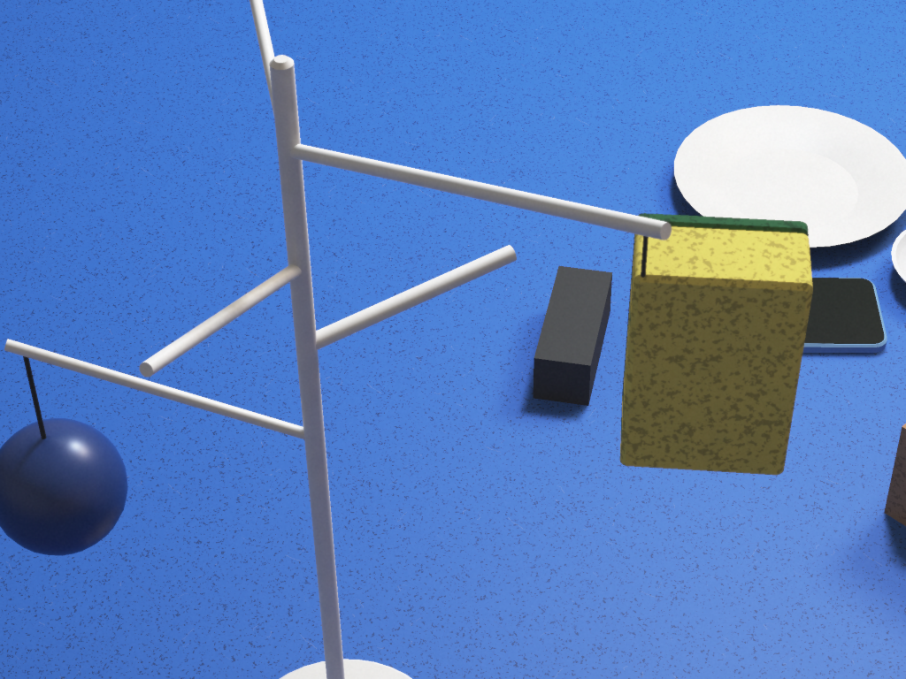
distance from camera to point <829, 229> - 1.36 m.
Euclidean distance the block at <572, 336> to point <134, 292> - 0.32 m.
point <704, 206> camera depth - 1.37 m.
